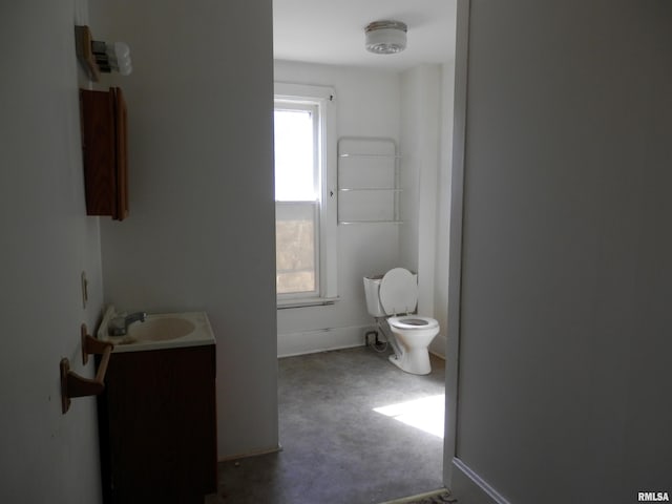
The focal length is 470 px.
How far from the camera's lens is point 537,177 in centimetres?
168

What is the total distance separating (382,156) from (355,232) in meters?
0.75

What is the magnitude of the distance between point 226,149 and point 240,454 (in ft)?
5.28

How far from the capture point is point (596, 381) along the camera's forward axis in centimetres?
149

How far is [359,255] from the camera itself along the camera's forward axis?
4.38m

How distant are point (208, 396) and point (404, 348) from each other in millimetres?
2159

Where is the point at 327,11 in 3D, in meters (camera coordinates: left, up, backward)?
(0.05, 1.45, -2.82)

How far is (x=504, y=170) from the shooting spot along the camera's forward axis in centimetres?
184

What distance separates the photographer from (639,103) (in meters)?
1.33

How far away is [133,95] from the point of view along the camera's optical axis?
7.21 ft

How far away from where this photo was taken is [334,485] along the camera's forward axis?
2.27m

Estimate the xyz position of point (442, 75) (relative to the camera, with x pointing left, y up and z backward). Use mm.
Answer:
(-914, 1518, -4020)

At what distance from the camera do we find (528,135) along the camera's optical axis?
1.72 m

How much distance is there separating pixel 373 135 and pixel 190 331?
9.13ft

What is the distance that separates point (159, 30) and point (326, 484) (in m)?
2.31

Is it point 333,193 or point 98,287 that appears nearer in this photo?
point 98,287

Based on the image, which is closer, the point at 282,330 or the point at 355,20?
the point at 355,20

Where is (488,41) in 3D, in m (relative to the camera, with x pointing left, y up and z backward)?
(-0.62, 0.85, -1.90)

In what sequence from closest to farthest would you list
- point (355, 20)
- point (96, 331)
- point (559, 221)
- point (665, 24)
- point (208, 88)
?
point (665, 24) → point (559, 221) → point (96, 331) → point (208, 88) → point (355, 20)

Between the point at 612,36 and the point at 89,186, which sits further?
the point at 89,186

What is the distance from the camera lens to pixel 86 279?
5.46 ft

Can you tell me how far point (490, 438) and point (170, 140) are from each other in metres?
1.98

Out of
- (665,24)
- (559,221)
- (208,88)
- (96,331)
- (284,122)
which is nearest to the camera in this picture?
(665,24)
